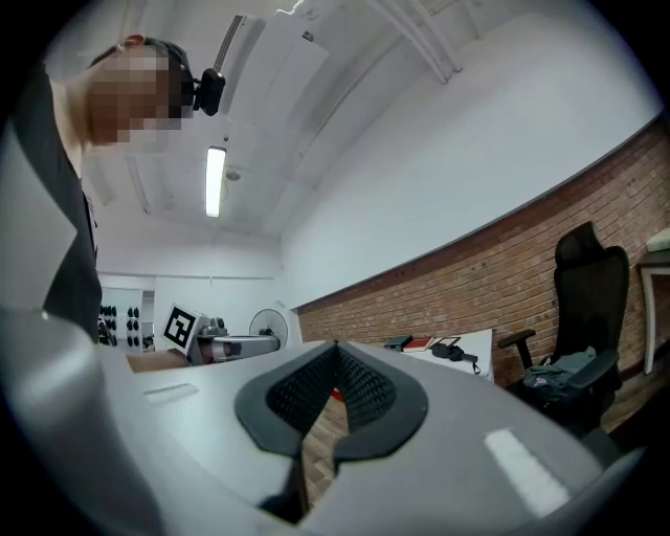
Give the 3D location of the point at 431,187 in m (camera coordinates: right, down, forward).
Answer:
(0.742, -0.603, 1.057)

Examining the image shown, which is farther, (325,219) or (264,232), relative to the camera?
(264,232)

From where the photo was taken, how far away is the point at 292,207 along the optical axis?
112.09 inches

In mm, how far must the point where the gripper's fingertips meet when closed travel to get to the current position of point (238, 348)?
177

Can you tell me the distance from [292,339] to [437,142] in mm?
3655

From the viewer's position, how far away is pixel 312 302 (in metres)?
2.575

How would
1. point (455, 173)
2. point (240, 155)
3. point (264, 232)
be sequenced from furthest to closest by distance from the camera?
1. point (264, 232)
2. point (240, 155)
3. point (455, 173)

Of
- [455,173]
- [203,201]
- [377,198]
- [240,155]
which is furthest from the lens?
[203,201]

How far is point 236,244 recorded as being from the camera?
305.4cm

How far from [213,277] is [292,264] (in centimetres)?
159.6

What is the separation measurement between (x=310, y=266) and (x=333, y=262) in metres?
0.612

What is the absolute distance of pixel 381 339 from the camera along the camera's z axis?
155.1 centimetres

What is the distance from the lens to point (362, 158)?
1.639 metres

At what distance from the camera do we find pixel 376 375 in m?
0.071

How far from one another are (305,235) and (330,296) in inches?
45.13

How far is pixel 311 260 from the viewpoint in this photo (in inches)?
97.08

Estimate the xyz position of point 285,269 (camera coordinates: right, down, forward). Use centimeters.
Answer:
(-112.9, 9.8, 337.5)

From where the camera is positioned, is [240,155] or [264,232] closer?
[240,155]

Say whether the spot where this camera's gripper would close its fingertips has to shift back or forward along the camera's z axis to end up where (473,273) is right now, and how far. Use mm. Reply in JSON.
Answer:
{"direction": "forward", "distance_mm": 825}

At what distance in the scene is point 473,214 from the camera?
0.831 metres

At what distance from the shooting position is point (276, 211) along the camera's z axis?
2.864 meters

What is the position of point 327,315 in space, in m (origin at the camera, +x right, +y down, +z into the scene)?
(-0.147, 0.773, 2.351)

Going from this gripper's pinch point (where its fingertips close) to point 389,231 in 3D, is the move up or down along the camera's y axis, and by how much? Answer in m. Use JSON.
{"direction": "up", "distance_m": 0.352}

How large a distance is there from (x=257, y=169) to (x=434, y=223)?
92.76 inches

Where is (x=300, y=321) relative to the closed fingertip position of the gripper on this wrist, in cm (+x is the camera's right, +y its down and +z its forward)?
(-72.2, 110.7, 297.5)

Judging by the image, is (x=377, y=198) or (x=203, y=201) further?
(x=203, y=201)

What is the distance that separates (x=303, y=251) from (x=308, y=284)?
587 millimetres
